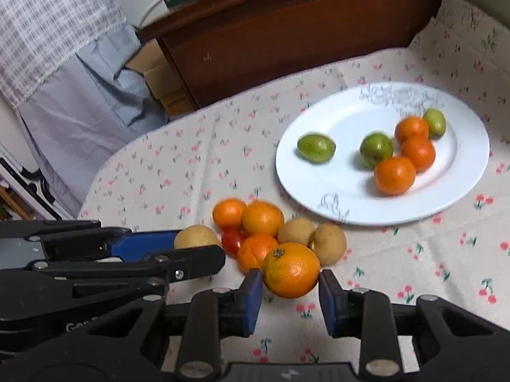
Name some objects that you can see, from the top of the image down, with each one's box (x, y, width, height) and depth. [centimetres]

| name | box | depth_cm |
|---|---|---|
| cardboard box | [126, 40, 68, 76] | 62.5 |
| white plate | [276, 82, 214, 144] | 26.5 |
| green fruit | [423, 108, 24, 31] | 26.2 |
| green fruit | [360, 132, 33, 37] | 25.6 |
| green fruit | [297, 133, 39, 31] | 28.6 |
| brown potato | [309, 223, 38, 43] | 21.6 |
| red cherry tomato | [221, 227, 25, 31] | 25.5 |

